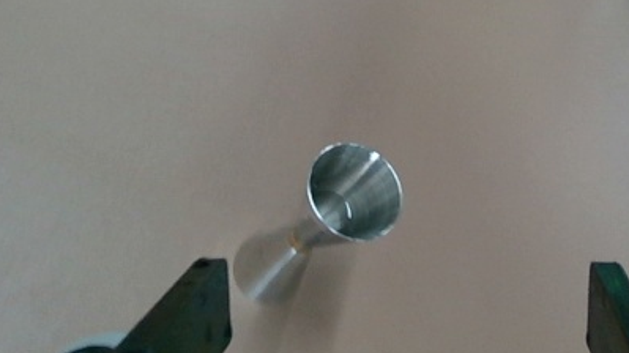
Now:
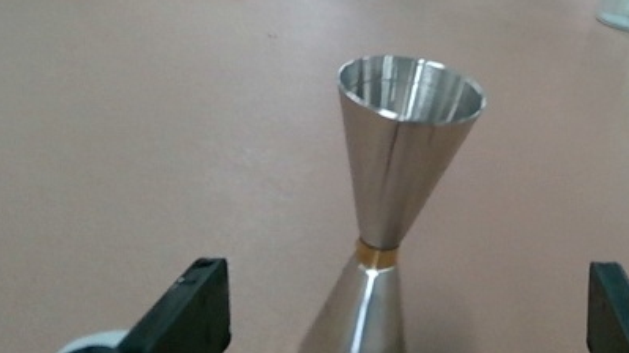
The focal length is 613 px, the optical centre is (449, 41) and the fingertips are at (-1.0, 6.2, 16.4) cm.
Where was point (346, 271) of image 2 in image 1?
[279, 236]
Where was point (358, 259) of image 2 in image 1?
[289, 239]
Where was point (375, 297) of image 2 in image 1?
[291, 263]
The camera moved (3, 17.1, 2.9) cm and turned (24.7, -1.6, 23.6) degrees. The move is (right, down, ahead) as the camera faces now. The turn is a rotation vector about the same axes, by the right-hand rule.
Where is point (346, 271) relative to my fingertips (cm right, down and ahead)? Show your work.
Same point in image 1: (279, 236)
Lens distortion: small
Without the rotation = (279, 236) rotated by (-24.7, 1.6, -23.6) degrees = (433, 663)
Parallax in y = 663 - 271 = 392 px
Pixels from centre = 663 - 41 = 622 px
Depth = (focal length * move down - pixels from centre * move ahead) / parallax = (613 * 17.1 - 622 * 2.9) / 392 = (10482.3 - 1803.8) / 392 = 8678.5 / 392 = 22.1 cm
Right of the camera = (x - centre x) * depth / focal length = (346 - 449) * 22.1 / 613 = -3.7 cm
Down from the camera = (y - centre y) * depth / focal length = (271 - 41) * 22.1 / 613 = 8.3 cm
From the fingertips = (right, down, depth) - fingertips = (-3.7, 8.3, 22.1) - (-1.0, 6.2, 16.4) = (-2.7, 2.1, 5.7) cm
If I closed now, would that point be between the fingertips? no
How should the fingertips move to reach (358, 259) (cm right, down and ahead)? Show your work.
Same point in image 1: (289, 239)
Lens distortion: small
Without the rotation = (289, 239) rotated by (-24.7, 1.6, -23.6) degrees = (446, 662)
Parallax in y = 662 - 259 = 403 px
Pixels from centre = 662 - 41 = 621 px
Depth = (focal length * move down - pixels from centre * move ahead) / parallax = (613 * 17.1 - 621 * 2.9) / 403 = (10482.3 - 1800.9) / 403 = 8681.4 / 403 = 21.5 cm
Right of the camera = (x - centre x) * depth / focal length = (358 - 449) * 21.5 / 613 = -3.2 cm
Down from the camera = (y - centre y) * depth / focal length = (259 - 41) * 21.5 / 613 = 7.6 cm
From the fingertips = (right, down, depth) - fingertips = (-3.2, 7.6, 21.5) - (-1.0, 6.2, 16.4) = (-2.2, 1.4, 5.1) cm
If I closed now, would that point be between the fingertips? no
